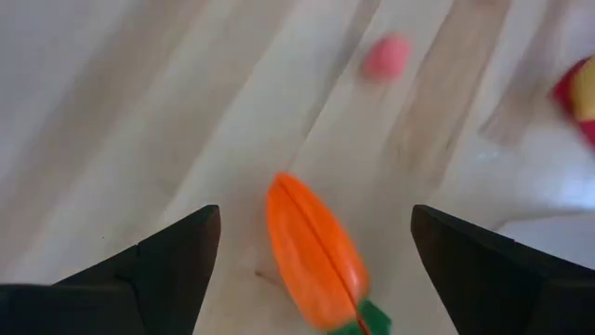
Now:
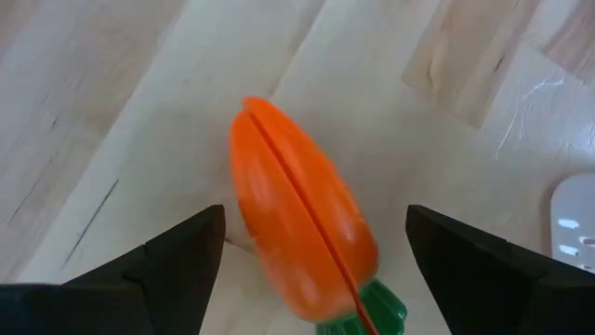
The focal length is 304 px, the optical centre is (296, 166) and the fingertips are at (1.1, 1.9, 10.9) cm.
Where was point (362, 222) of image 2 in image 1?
[360, 260]
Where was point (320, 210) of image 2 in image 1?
[331, 250]
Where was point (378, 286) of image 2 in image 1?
[371, 305]
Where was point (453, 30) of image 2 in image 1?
[416, 120]
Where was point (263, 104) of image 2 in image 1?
[289, 176]
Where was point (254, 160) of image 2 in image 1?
[285, 215]
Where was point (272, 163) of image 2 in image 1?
[297, 216]
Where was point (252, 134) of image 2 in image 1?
[282, 197]
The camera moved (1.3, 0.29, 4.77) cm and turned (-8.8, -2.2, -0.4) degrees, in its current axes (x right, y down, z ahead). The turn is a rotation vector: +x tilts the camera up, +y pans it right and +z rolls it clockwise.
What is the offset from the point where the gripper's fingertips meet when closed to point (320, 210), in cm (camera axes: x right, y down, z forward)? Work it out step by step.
Match in image 1: (331, 250)
Lens distortion: small
Without the rotation = (331, 250) rotated by (8.8, 2.2, 0.4) degrees = (341, 202)
Disparity in x = 341 − 320 = 21 px
Pixels from centre = 341 − 296 = 45 px
Depth = (focal length × move right − pixels from centre × move ahead) / disparity = (304 × 1.3 − 45 × 4.77) / 21 = (395.2 − 214.65) / 21 = 180.55 / 21 = 8.6 cm
Right of the camera = (x − centre x) × depth / focal length = (320 − 296) × 8.6 / 304 = 0.7 cm
Down from the camera = (y − centre y) × depth / focal length = (210 − 166) × 8.6 / 304 = 1.2 cm
From the fingertips = (right, down, depth) − fingertips = (0.7, 1.2, 8.6) − (1.1, 1.9, 10.9) = (-0.4, -0.7, -2.3) cm
Between the fingers? maybe
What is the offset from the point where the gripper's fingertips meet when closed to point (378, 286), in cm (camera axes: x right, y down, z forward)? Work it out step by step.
Match in image 1: (371, 305)
Lens distortion: small
Without the rotation = (371, 305) rotated by (8.8, 2.2, 0.4) degrees = (378, 253)
Disparity in y = 253 − 286 = -33 px
Pixels from centre = 253 − 166 = 87 px
Depth = (focal length × move down − pixels from centre × move ahead) / disparity = (304 × 0.29 − 87 × 4.77) / (-33) = (88.16 − 414.99) / (-33) = -326.83 / (-33) = 9.9 cm
Right of the camera = (x − centre x) × depth / focal length = (378 − 296) × 9.9 / 304 = 2.7 cm
Down from the camera = (y − centre y) × depth / focal length = (286 − 166) × 9.9 / 304 = 3.9 cm
From the fingertips = (right, down, depth) − fingertips = (2.7, 3.9, 9.9) − (1.1, 1.9, 10.9) = (1.6, 2.0, -1.0) cm
Between the fingers? maybe
